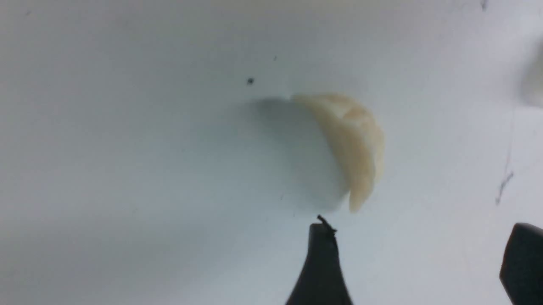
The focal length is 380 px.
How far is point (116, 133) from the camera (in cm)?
17.1
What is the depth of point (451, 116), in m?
0.192
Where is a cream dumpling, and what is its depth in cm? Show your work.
Position in the image: (348, 144)
Edge pixels: (332, 149), (378, 125)
Size in the image = √((378 − 332)² + (149 − 125)²) = 52 px
True size ≈ 2.6 cm
Distance = focal length × true size ÷ size in the image = 380 × 2.6 ÷ 52 = 19.0 cm
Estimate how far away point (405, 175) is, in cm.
19.1
